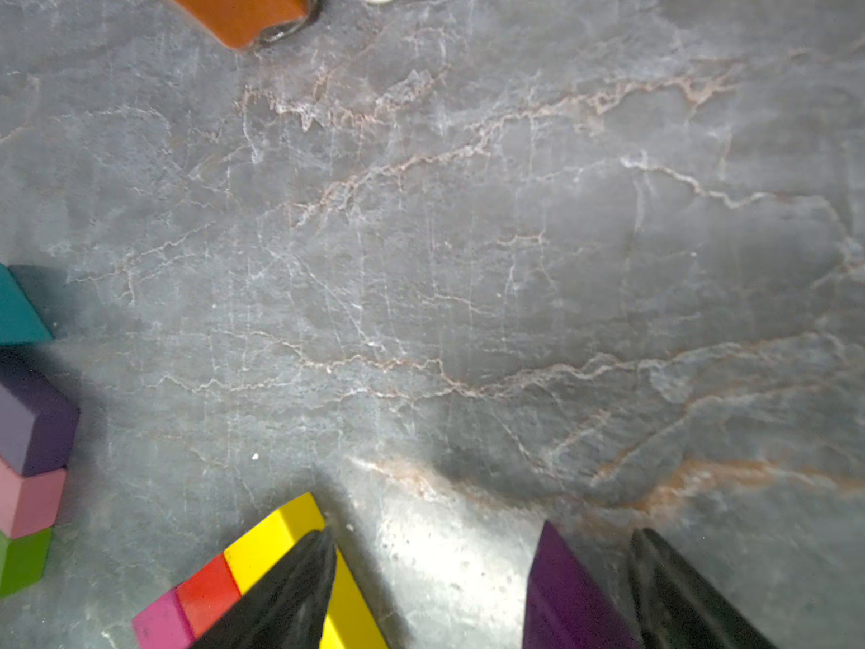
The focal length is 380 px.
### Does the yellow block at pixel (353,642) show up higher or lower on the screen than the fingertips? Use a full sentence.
In the camera image, the yellow block at pixel (353,642) appears lower than the fingertips.

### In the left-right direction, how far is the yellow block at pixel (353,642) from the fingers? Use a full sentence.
In the left-right direction, the yellow block at pixel (353,642) is displaced from the claw by 41 mm to the left.

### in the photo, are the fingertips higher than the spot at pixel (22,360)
No.

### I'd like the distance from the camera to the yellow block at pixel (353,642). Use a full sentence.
The yellow block at pixel (353,642) has a depth from the camera of 117 mm.

